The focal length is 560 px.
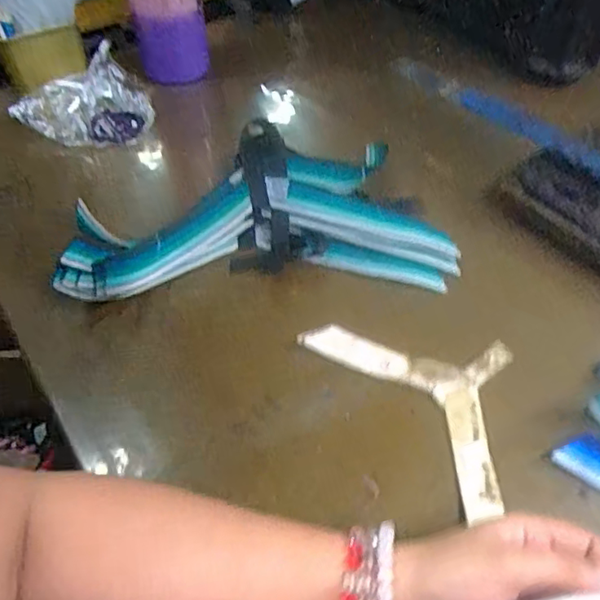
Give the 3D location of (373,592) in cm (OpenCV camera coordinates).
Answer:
(3.8, 15.0, 28.8)

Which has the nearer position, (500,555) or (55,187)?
(500,555)

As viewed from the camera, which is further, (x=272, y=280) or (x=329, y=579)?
(x=272, y=280)

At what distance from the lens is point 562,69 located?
2.694ft

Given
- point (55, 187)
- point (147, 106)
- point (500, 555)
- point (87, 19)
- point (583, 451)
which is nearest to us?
point (500, 555)

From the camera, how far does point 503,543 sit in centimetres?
29.3

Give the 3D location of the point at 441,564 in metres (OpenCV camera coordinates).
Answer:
(0.073, 0.137, 0.291)

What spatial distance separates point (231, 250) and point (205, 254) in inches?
1.09

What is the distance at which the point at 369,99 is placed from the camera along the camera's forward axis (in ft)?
2.67

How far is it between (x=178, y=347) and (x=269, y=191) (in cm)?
17.6

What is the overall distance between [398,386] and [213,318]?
180 millimetres

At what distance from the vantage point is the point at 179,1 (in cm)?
74.2

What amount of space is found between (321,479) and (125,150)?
0.47 m

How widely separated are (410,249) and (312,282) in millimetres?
97

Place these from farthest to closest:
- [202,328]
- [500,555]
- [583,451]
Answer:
[202,328] → [583,451] → [500,555]

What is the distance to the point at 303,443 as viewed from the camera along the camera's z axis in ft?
1.36

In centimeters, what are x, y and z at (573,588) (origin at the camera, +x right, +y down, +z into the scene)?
(13.5, 14.3, 27.7)

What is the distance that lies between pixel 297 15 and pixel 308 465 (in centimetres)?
85.5

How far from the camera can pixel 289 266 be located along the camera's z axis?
52.9cm

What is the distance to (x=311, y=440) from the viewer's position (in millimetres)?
415

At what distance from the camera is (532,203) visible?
1.778 ft

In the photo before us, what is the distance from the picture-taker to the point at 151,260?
0.52 meters

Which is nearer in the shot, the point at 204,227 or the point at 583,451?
the point at 583,451
